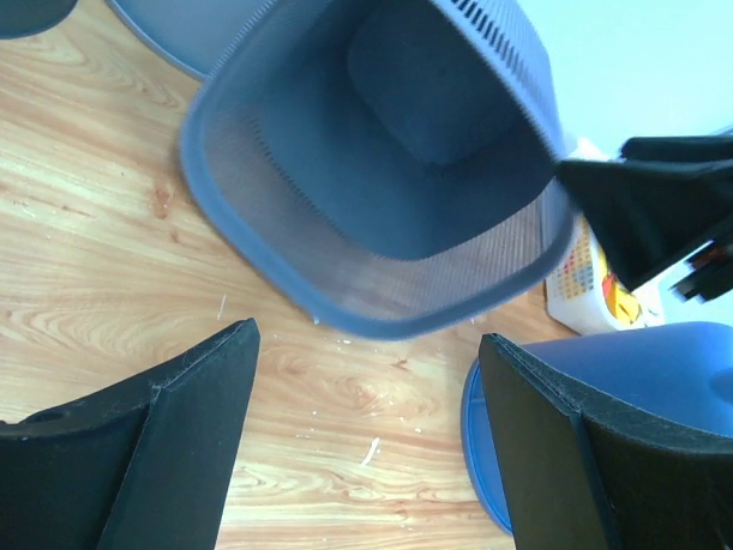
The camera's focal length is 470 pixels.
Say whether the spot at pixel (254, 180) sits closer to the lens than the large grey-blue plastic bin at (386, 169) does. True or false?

True

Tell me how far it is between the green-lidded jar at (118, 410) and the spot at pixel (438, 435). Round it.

I can't find the green-lidded jar in this picture.

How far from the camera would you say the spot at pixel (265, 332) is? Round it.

Roughly 16 inches

